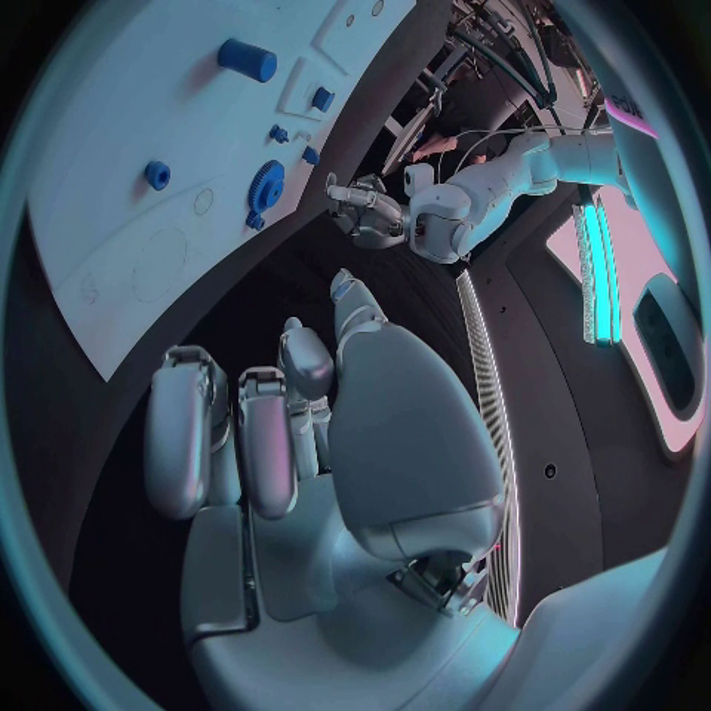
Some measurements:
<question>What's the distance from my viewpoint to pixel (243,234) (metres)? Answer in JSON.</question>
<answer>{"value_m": 0.24}</answer>
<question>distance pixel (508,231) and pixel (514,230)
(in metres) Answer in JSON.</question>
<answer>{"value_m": 0.10}</answer>
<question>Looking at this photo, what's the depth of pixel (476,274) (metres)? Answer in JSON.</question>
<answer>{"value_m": 2.29}</answer>
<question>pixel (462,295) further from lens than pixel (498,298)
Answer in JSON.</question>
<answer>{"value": true}</answer>
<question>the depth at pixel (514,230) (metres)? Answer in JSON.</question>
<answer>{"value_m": 2.05}</answer>
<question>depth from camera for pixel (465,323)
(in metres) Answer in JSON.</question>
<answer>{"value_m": 2.03}</answer>
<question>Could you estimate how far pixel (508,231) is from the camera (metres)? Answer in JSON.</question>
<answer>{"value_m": 2.14}</answer>
